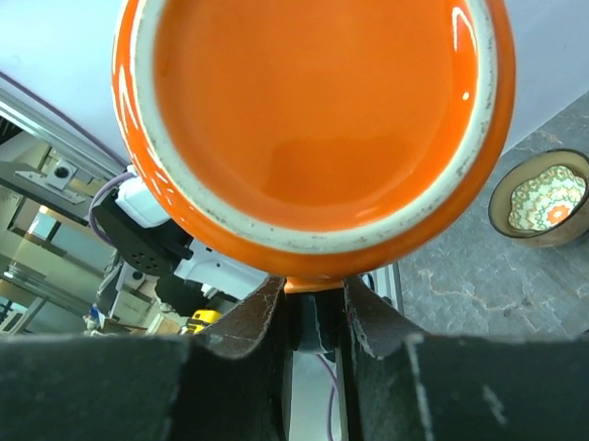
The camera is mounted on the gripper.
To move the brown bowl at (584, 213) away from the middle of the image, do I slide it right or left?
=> right
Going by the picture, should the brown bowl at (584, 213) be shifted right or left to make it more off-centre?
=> right
